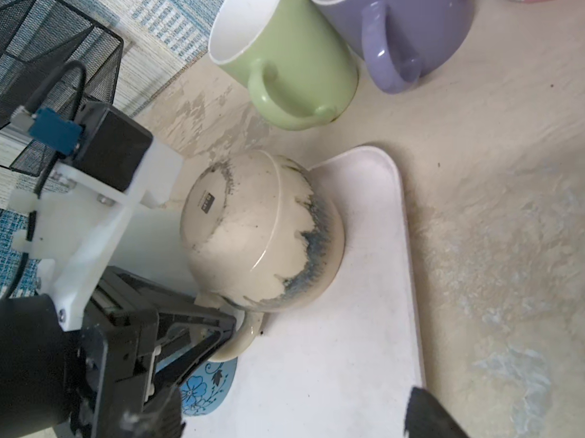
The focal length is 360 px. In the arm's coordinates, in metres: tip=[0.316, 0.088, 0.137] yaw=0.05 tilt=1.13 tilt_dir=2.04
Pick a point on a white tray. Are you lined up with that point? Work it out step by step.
White tray: at (315, 417)
Where the gripper would land, going straight down: (463, 419)
Gap right in the image ~ -0.091 m
Gap up in the image ~ 0.002 m
Image right, in the arm's axes = (cos(yaw), sin(yaw)) = (cos(0.05), sin(0.05)) = (0.999, 0.050)
Image up, in the arm's axes = (-sin(yaw), cos(yaw)) = (-0.050, 0.999)
Move = gap right * image right + gap up * image up = -0.091 * (0.999, 0.050) + 0.002 * (-0.050, 0.999) = (-0.091, -0.003) m
Target = tip + move = (0.316, 0.088) + (-0.091, -0.003) = (0.225, 0.085) m
Length of the move = sqrt((-0.091)**2 + (-0.003)**2) = 0.091 m
Lined up (within 0.02 m)? 0.091 >= 0.02, so no
